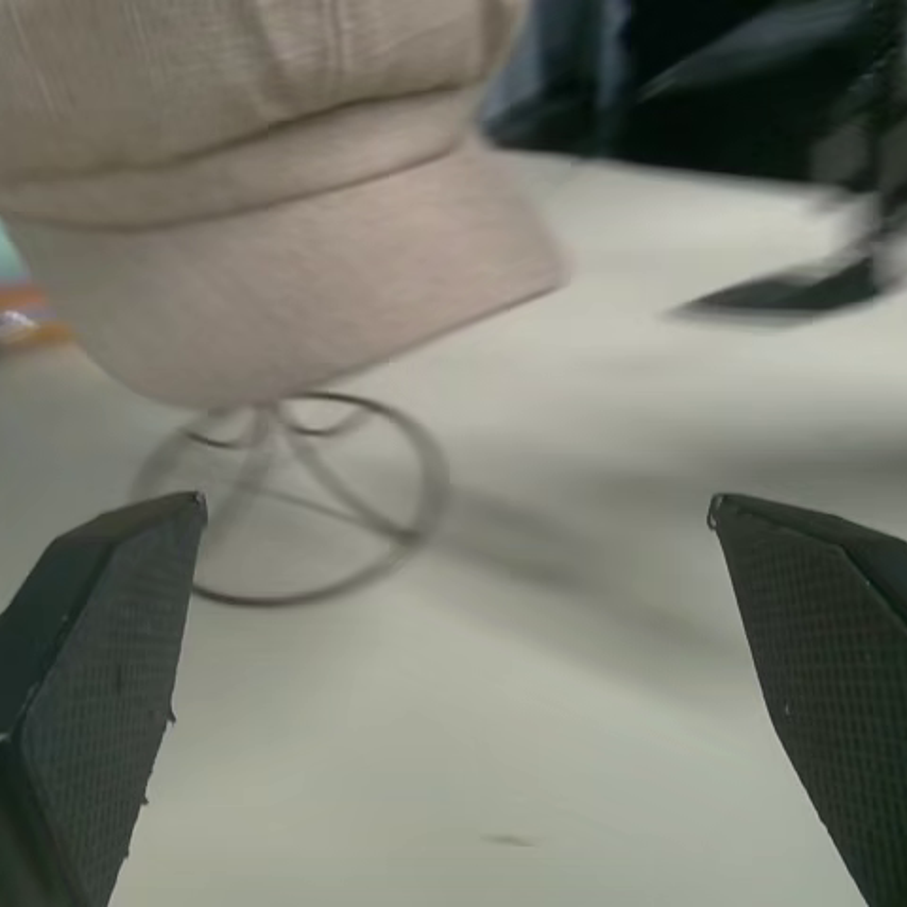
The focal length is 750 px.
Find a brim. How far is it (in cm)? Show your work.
Pixel: (257, 307)
Edges: (278, 207), (310, 387)
Size in pixels = √((310 - 278)² + (387 - 207)²) = 183 px
True size ≈ 4.4 cm
Depth = focal length · true size / size in pixels = 750 · 4.4 / 183 = 18.0 cm
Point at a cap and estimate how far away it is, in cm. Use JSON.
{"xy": [252, 193], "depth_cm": 17.5}
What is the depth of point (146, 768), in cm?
8.0
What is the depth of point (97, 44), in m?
0.14
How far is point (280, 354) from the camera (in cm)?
17.9
